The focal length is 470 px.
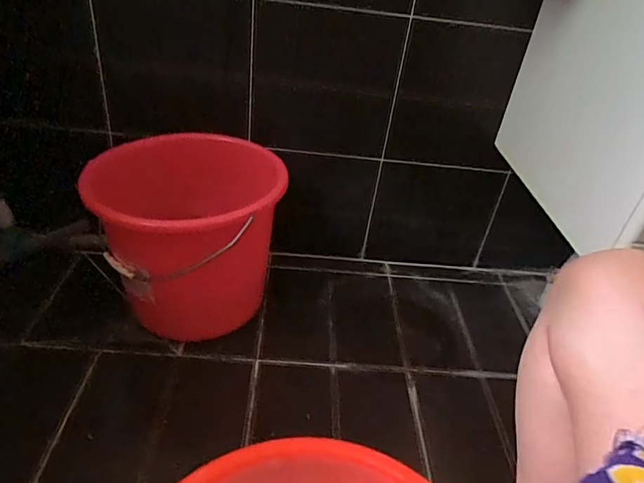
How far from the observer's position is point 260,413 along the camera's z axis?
85.8 centimetres

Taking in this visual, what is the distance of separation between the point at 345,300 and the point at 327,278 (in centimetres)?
7.3

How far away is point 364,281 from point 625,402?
0.845 m

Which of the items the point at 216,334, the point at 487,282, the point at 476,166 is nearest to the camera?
the point at 216,334

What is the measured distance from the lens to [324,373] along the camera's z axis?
36.89 inches

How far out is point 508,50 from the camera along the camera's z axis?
0.934m

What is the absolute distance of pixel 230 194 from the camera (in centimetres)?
109.3

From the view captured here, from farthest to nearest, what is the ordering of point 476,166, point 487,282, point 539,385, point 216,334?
point 487,282 > point 476,166 > point 216,334 > point 539,385

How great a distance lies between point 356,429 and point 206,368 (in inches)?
12.45

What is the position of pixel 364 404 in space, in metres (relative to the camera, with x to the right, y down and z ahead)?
(0.082, 0.314, 0.912)

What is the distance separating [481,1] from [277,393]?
2.615 feet

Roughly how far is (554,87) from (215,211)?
762mm

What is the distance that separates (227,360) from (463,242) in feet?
2.281

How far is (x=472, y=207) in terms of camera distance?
1192mm

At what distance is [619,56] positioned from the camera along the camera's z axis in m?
0.844

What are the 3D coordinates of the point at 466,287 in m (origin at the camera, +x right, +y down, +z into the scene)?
(0.373, 0.118, 1.221)

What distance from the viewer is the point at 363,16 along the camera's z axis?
2.619 feet

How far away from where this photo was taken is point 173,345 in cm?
96.7

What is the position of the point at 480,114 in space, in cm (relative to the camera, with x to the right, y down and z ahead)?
(35.0, -28.0, 104.9)

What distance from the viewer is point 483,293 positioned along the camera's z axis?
1.200 meters

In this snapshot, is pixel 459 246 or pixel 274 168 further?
pixel 459 246

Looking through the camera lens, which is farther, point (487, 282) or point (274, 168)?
point (487, 282)
